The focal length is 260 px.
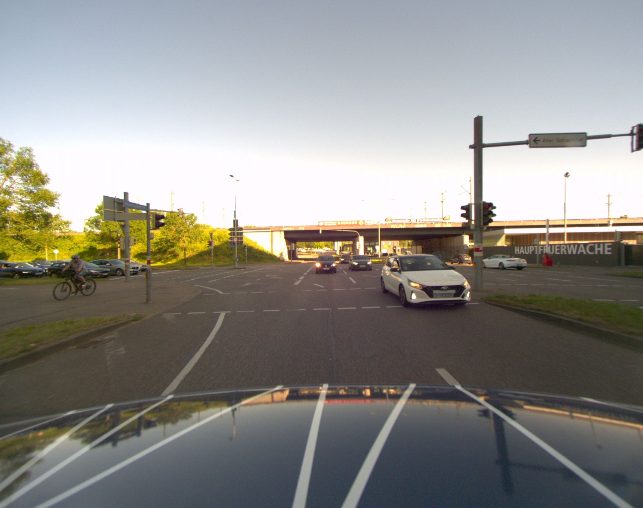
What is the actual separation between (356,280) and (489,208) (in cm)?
788

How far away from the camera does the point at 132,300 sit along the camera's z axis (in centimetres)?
1024

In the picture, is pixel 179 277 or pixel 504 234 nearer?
pixel 179 277

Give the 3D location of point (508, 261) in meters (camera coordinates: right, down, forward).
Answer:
(16.80, 0.64, 22.83)

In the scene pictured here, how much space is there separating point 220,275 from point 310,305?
621 inches

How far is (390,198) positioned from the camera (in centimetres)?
4101

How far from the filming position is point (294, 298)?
991 cm

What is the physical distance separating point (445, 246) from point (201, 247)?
49.7 m

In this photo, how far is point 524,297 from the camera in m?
7.27

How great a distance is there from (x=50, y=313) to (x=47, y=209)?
57.0 ft

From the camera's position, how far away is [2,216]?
18.1 m

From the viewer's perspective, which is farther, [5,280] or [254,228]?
[254,228]

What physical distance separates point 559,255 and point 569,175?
1524 centimetres

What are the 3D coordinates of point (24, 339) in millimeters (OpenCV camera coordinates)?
(-5875, 1687, 5199)

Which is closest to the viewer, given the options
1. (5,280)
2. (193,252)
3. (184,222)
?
(5,280)

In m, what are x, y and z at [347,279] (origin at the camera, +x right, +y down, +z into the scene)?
(1.61, 1.57, 15.70)

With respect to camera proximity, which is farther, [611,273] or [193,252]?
[193,252]

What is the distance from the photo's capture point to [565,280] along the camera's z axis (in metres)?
13.9

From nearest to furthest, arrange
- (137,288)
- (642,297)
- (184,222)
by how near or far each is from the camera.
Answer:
(642,297) < (137,288) < (184,222)

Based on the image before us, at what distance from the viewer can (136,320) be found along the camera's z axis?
276 inches

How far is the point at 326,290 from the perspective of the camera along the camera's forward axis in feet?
38.4

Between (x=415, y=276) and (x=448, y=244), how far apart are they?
5238 cm

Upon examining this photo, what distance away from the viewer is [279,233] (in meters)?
52.7
